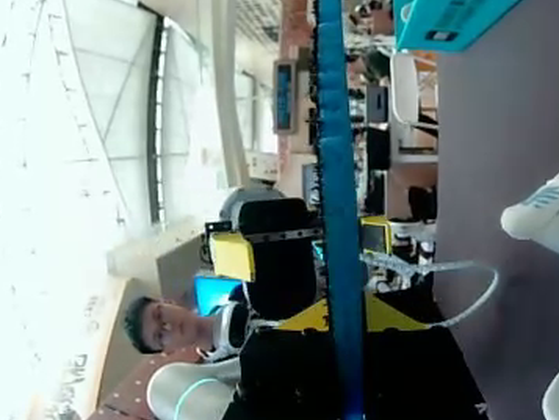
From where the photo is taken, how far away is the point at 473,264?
1.789 feet

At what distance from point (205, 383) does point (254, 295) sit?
27.2cm

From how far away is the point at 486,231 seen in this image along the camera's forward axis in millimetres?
483

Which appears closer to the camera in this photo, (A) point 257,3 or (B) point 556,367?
(B) point 556,367

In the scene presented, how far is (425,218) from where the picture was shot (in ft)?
7.068

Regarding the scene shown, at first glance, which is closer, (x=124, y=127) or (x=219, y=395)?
(x=219, y=395)

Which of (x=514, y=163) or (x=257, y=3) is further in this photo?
(x=257, y=3)

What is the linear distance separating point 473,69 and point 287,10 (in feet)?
22.182

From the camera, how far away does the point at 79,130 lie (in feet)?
21.253

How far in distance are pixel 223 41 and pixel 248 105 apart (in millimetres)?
1712

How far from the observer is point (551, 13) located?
0.216m

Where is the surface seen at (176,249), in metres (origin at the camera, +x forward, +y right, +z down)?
(7.334, -2.405, 0.939)

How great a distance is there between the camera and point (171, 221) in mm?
8158

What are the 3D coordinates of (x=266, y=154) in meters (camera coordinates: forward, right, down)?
(7.816, -0.314, -1.314)

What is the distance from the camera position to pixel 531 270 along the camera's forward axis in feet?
1.058

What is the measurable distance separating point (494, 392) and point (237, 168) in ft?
24.805

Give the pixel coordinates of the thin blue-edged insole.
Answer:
(335, 182)

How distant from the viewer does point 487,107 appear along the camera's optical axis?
0.445 meters
